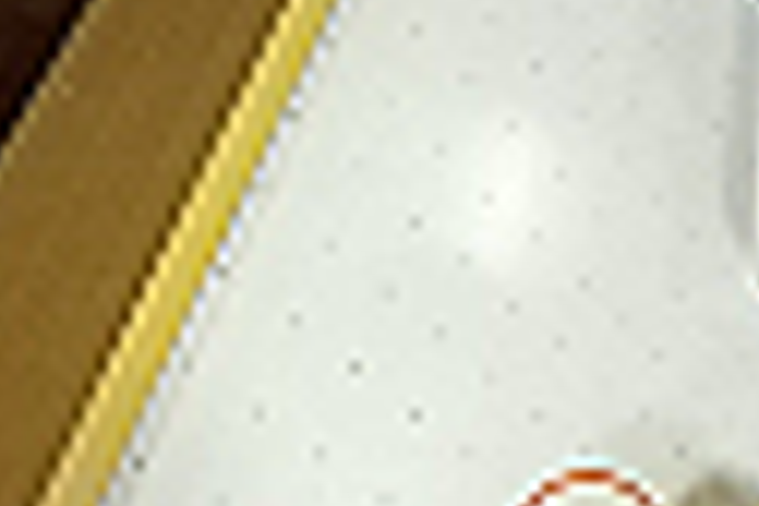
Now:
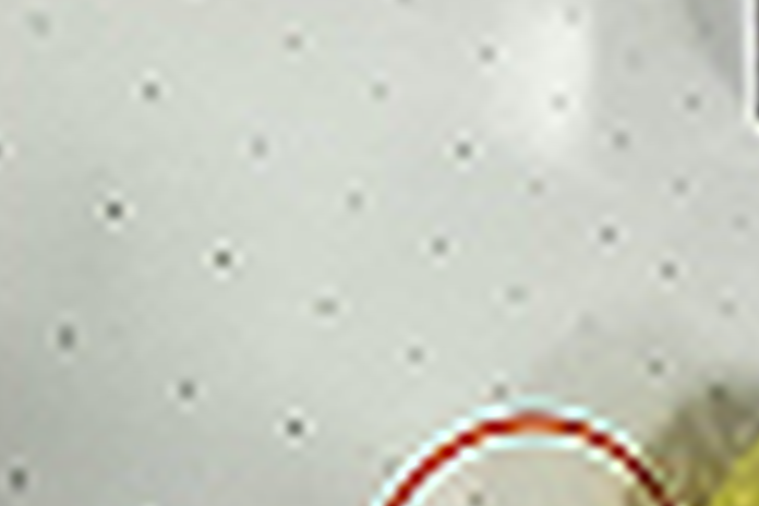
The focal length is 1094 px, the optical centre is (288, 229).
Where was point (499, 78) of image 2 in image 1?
[607, 235]
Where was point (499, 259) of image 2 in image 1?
[594, 360]
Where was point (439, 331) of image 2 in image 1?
[554, 404]
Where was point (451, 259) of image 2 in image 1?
[566, 355]
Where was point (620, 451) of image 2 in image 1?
out of view
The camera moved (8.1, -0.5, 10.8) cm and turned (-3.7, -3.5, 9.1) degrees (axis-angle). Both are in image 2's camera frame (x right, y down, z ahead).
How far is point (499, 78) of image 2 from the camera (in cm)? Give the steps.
In image 1: (607, 235)
Lens distortion: small
With the camera's turn undone = (607, 235) rotated by (3.7, 3.5, -9.1) degrees = (673, 107)
Disparity in x = 673 - 499 = 174 px
Pixels from centre = 673 - 288 = 385 px
Depth = (focal length * move right - pixels from centre * move ahead) / disparity = (1094 * 8.1 - 385 * 10.8) / 174 = (8861.4 - 4158) / 174 = 4703.4 / 174 = 27.0 cm
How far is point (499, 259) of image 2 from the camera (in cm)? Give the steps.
In image 1: (594, 360)
Lens distortion: small
With the camera's turn undone = (594, 360) rotated by (3.7, 3.5, -9.1) degrees = (677, 235)
Disparity in x = 677 - 499 = 178 px
Pixels from centre = 677 - 288 = 389 px
Depth = (focal length * move right - pixels from centre * move ahead) / disparity = (1094 * 8.1 - 389 * 10.8) / 178 = (8861.4 - 4201.2) / 178 = 4660.2 / 178 = 26.2 cm
